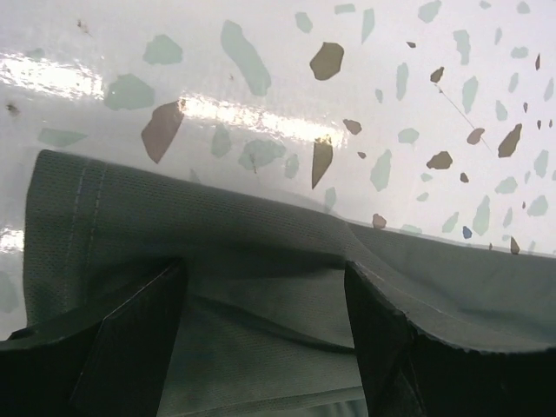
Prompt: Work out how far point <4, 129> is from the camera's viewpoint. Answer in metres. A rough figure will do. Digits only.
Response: 0.12

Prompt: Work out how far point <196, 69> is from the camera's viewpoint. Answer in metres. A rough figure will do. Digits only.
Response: 0.14

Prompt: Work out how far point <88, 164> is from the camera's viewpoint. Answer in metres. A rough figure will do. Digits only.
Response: 0.12

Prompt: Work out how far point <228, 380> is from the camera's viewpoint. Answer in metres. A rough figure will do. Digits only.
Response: 0.16

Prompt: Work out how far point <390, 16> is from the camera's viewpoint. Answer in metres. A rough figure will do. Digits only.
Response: 0.16

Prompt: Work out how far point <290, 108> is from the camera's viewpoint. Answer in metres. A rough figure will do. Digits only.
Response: 0.15

